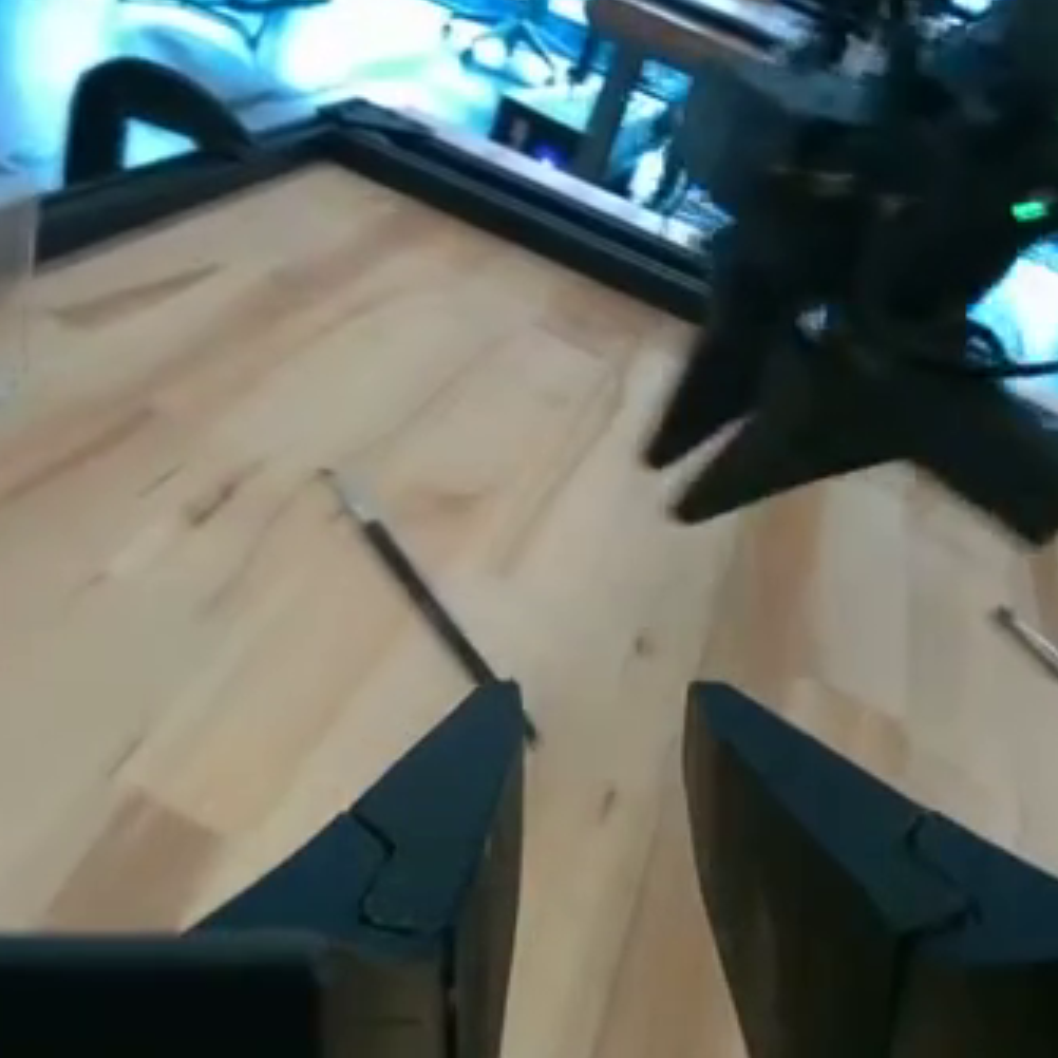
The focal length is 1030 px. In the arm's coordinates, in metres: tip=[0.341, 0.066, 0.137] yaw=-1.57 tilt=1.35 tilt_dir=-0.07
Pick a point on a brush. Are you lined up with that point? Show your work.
Brush: pixel (416, 593)
Where the gripper would land if lowered vertically: below the picture
Error right in the picture ~ -0.009 m
Error up in the picture ~ 0.204 m
Picture right, in the arm's axes = (cos(yaw), sin(yaw)) = (cos(-1.57), sin(-1.57)) = (0.001, -1.000)
Picture up, in the arm's axes = (-sin(yaw), cos(yaw)) = (1.000, 0.001)
Move = error right * picture right + error up * picture up = -0.009 * (0.001, -1.000) + 0.204 * (1.000, 0.001) = (0.204, 0.009) m
Target = tip + move = (0.341, 0.066) + (0.204, 0.009) = (0.545, 0.075) m
Distance to move = sqrt(0.204**2 + 0.009**2) = 0.204 m
Lined up (within 0.02 m)? 0.204 >= 0.02, so no
